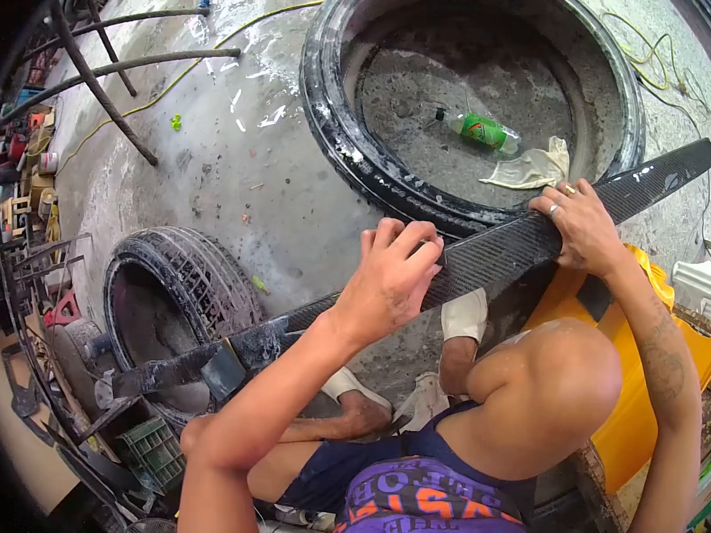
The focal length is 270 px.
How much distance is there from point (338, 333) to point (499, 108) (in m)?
0.609

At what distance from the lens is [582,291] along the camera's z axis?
1.139ft

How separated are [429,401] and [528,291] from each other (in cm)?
34.8

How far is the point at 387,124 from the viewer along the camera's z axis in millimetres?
558

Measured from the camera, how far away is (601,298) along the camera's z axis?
310 millimetres

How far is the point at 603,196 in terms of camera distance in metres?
0.244

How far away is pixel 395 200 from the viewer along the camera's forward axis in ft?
1.137

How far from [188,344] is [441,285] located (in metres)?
0.918

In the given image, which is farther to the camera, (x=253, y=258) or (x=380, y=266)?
(x=253, y=258)

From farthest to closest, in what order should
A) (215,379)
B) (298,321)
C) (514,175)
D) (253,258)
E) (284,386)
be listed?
(253,258) > (514,175) > (215,379) > (298,321) > (284,386)

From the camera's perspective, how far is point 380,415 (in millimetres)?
608

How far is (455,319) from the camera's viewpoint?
0.566 m

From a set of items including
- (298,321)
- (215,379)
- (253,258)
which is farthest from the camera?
(253,258)

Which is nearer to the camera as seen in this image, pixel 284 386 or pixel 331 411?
pixel 284 386

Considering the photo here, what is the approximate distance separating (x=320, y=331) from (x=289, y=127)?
545 millimetres

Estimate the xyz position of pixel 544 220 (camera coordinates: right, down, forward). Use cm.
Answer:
(23.4, -5.8, 27.8)

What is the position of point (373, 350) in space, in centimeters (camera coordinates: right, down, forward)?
(4.3, 21.5, 67.3)

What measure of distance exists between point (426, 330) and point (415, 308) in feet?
1.247

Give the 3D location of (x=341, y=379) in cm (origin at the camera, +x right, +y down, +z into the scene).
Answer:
(-4.1, 28.5, 64.9)

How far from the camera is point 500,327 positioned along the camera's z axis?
1.932ft

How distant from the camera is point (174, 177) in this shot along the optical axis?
71.6 centimetres

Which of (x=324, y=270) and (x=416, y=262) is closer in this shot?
(x=416, y=262)

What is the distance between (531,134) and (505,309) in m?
0.434
